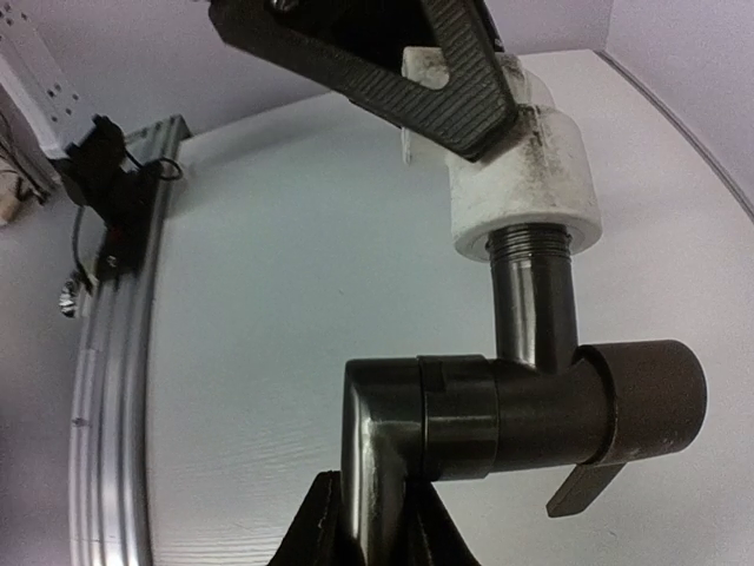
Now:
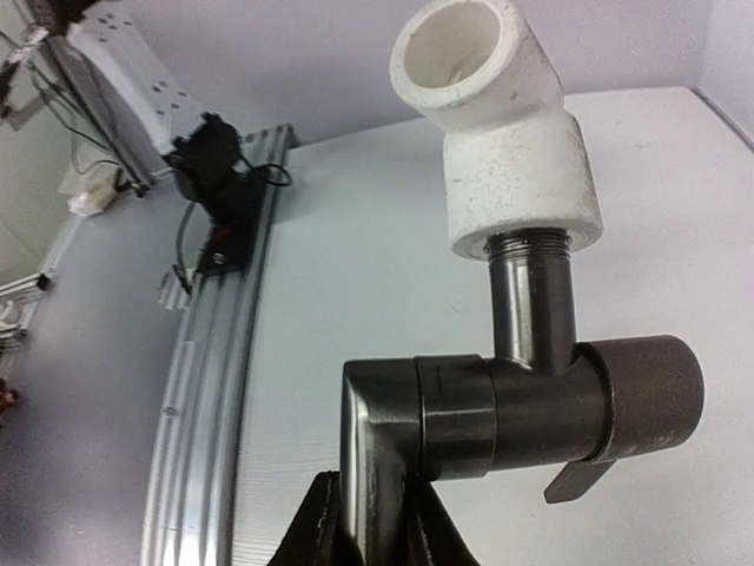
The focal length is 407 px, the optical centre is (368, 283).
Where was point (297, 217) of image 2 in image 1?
[190, 211]
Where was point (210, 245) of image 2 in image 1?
[104, 249]
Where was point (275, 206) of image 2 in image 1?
[167, 202]
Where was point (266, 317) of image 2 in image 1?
[161, 317]
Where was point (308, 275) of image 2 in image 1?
[199, 269]
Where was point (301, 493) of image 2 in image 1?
[207, 493]
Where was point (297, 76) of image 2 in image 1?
[186, 65]
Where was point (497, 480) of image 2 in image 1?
hidden
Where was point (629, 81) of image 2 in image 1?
[530, 50]
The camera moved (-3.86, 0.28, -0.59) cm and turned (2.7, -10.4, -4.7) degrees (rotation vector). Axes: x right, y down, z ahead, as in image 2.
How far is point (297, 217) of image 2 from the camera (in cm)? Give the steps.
Match in image 1: (190, 211)
Lens distortion: too large to triangulate
Depth by eye ≈ 52.6 cm
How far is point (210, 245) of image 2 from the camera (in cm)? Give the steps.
Match in image 1: (104, 249)
Lens distortion: too large to triangulate
Depth by eye ≈ 50.4 cm
